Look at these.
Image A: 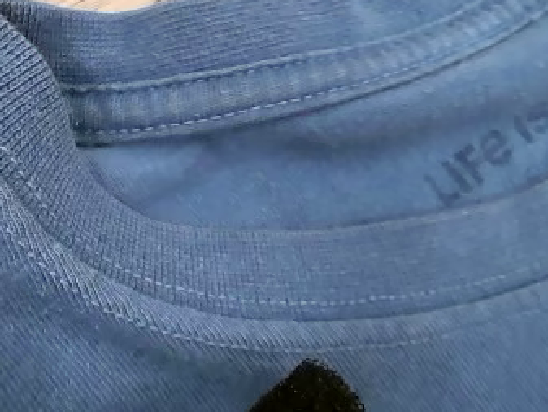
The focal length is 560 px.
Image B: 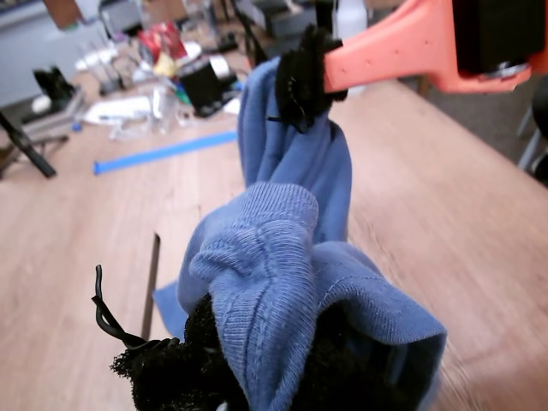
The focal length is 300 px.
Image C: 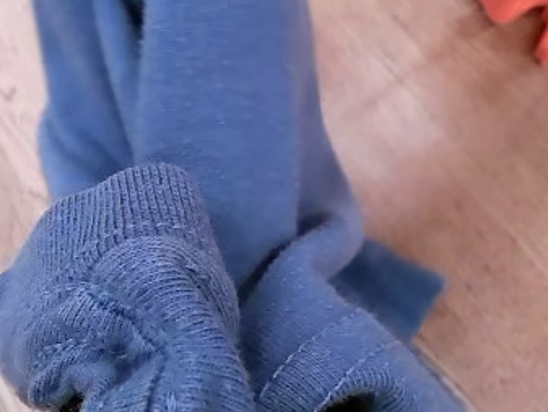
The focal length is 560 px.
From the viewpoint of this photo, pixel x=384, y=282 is 308 mm away.
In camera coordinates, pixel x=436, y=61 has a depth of 354 mm.
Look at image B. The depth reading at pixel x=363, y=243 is 447 mm.
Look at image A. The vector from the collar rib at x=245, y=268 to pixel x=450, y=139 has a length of 46 mm.
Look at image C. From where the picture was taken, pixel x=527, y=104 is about 342 mm away.
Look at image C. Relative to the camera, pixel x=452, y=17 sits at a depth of 363 mm.
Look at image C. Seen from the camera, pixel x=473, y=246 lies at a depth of 316 mm.
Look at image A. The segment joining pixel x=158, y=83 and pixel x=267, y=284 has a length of 37 mm.
